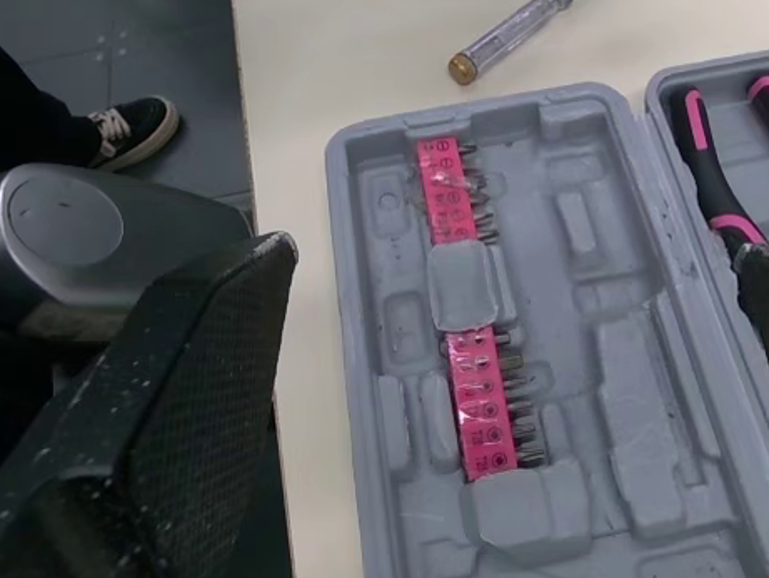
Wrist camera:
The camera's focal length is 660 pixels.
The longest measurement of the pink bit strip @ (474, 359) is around 5 centimeters.
